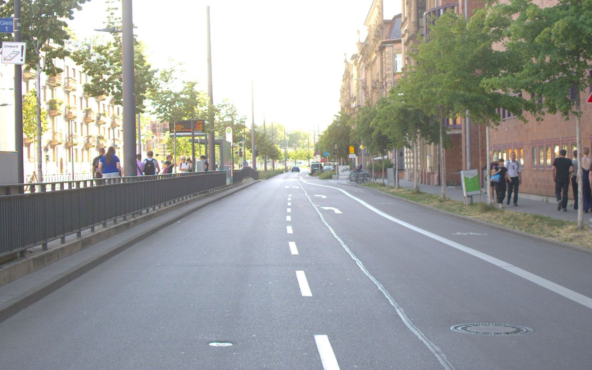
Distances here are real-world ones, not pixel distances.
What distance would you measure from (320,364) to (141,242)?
40.7 ft

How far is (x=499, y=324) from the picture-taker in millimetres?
10995

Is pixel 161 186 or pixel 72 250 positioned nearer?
pixel 72 250

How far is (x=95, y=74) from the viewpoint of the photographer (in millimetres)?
30649

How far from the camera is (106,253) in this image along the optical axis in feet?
58.6

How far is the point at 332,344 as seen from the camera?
31.8 feet

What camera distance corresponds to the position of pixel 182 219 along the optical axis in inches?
1150

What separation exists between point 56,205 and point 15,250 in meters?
2.49

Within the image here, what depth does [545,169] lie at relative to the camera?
3948 centimetres

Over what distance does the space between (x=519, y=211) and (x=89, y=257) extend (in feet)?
58.1

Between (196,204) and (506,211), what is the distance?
1116 cm

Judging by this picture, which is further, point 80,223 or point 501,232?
point 501,232

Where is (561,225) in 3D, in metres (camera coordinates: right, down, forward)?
(6.19, 0.94, 25.80)

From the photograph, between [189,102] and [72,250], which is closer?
[72,250]

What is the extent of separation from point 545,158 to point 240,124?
3739 cm

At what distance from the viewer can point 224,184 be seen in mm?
53032

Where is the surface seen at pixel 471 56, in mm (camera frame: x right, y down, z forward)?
(5363, -3883, 33704)

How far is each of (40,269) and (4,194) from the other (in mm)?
1639

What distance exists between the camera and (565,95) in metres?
22.9

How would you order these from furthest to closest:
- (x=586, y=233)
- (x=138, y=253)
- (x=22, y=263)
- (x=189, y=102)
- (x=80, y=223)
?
(x=189, y=102)
(x=586, y=233)
(x=138, y=253)
(x=80, y=223)
(x=22, y=263)

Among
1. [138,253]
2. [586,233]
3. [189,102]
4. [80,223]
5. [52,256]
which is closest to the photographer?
[52,256]

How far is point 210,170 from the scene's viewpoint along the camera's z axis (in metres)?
48.6

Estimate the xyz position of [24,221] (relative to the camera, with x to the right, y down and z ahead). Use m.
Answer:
(-3.44, 0.46, 14.03)
